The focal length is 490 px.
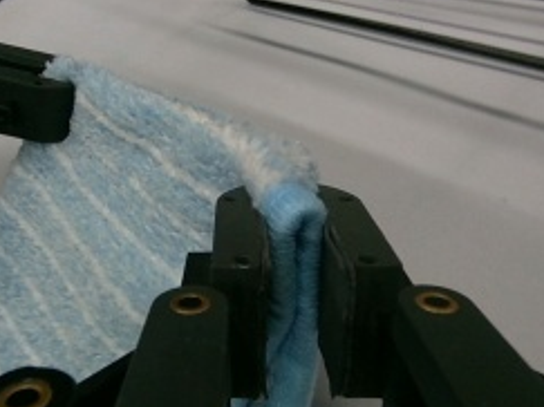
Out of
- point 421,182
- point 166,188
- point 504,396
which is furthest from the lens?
point 421,182

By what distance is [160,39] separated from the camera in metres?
0.301

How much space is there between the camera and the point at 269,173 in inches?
4.21

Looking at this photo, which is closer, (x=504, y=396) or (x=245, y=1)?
(x=504, y=396)

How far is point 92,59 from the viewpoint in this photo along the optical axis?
31.6 centimetres

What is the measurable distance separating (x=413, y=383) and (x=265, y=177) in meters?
0.053

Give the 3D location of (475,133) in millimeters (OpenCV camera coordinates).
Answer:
(75, -26, 183)

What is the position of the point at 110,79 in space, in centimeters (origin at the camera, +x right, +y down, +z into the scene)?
(-5.9, -4.6, 17.4)

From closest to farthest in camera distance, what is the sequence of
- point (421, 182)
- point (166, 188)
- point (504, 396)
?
point (504, 396) → point (166, 188) → point (421, 182)

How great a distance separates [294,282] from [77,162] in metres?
0.110

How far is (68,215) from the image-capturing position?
167 mm

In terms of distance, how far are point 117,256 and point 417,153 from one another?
115 mm

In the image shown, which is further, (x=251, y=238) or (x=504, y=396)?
(x=251, y=238)

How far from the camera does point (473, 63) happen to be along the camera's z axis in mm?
203

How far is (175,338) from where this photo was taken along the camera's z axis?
6.1cm

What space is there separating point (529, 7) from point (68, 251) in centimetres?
21.0

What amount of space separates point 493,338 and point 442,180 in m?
0.121

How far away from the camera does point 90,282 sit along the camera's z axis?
15.8 centimetres

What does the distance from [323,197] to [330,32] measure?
0.166 meters

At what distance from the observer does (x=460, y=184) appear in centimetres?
17.3

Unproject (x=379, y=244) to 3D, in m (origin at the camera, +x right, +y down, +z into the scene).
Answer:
(0.018, 0.007, 0.084)

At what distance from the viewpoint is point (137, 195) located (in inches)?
6.13
